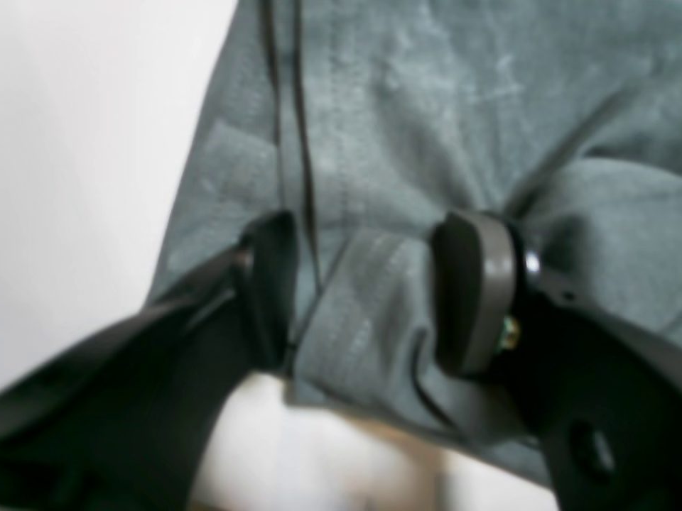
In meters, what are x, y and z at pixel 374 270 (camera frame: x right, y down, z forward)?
(0.009, 0.004, 0.106)

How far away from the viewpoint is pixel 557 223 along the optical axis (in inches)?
4.20

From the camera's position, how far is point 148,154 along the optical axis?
13.1 cm

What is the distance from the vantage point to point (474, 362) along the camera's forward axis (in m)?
0.091

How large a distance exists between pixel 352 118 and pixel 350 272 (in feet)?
0.164

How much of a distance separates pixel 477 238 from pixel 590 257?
0.147ft

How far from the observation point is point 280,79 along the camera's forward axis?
122 mm

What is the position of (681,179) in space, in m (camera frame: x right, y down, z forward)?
(0.099, -0.022, 0.103)

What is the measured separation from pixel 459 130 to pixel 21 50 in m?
0.143

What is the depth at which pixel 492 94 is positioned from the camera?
0.111 metres

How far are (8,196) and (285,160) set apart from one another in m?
0.096

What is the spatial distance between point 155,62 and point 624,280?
6.18 inches

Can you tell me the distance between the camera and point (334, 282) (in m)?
0.111

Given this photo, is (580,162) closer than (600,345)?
No

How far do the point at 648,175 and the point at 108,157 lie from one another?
16.7 cm

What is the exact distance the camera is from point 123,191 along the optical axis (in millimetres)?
133

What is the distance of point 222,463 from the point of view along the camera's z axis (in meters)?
0.140

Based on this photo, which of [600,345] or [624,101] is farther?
[624,101]

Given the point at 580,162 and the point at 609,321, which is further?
the point at 580,162

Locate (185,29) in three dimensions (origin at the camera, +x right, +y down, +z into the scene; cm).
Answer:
(-4.8, -7.1, 12.5)

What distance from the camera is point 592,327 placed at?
65 mm
